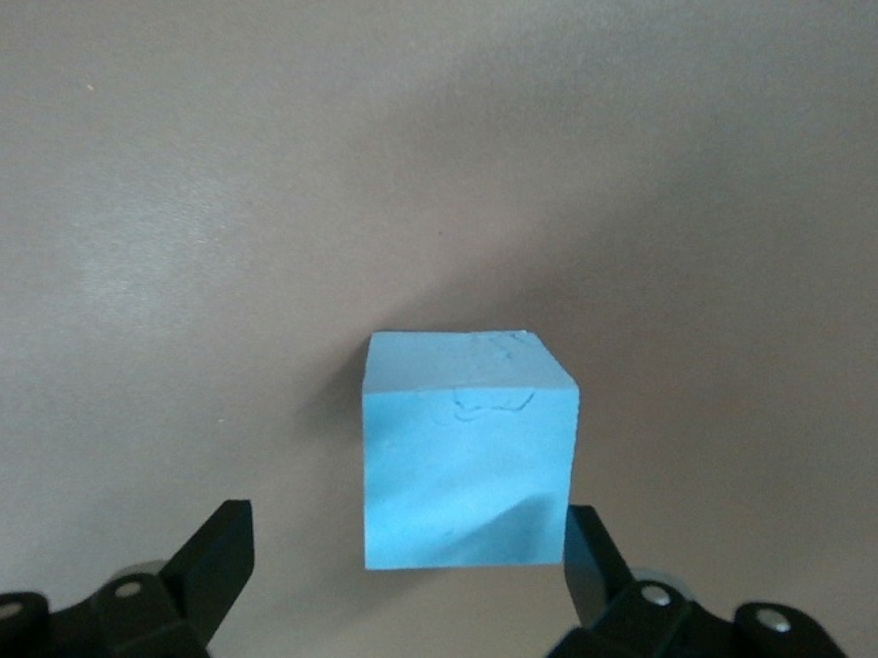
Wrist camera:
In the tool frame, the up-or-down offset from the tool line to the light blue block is 4.2 centimeters up.
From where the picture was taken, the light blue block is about 14.4 centimeters away.
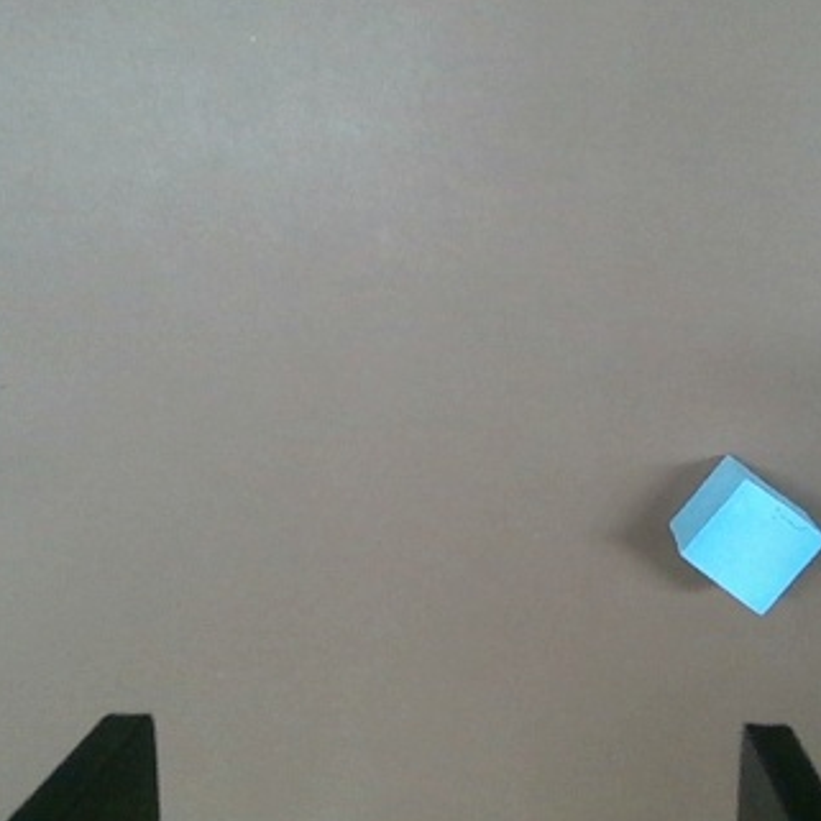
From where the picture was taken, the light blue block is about 56.7 centimeters away.
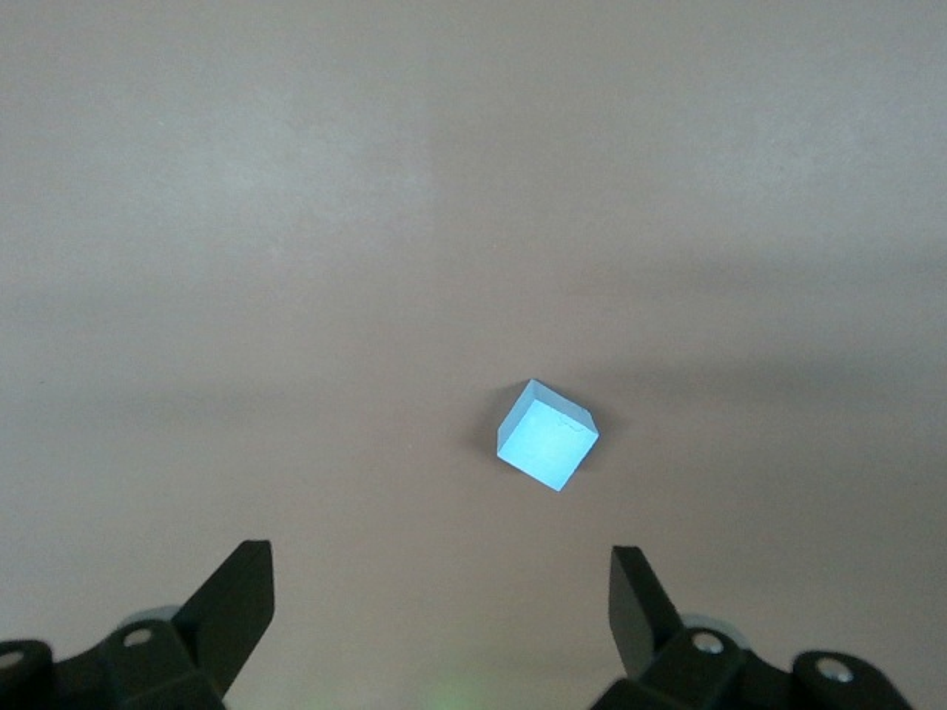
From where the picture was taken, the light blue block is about 46.3 centimeters away.
